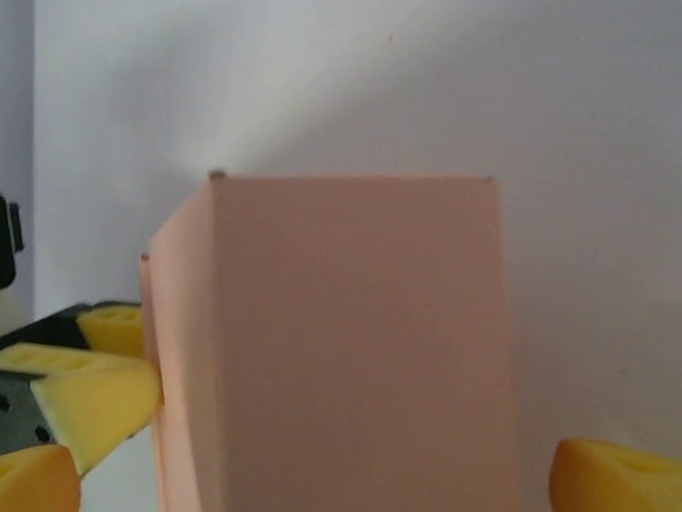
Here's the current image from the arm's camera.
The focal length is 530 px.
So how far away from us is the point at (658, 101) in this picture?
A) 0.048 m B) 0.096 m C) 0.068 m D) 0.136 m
B

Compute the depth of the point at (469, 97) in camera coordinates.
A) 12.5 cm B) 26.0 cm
A

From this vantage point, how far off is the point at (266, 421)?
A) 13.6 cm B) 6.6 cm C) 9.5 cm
B

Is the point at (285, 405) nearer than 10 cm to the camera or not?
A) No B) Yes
B

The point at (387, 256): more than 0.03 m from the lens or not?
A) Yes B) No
A

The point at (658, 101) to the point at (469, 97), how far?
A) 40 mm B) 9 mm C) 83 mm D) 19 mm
A

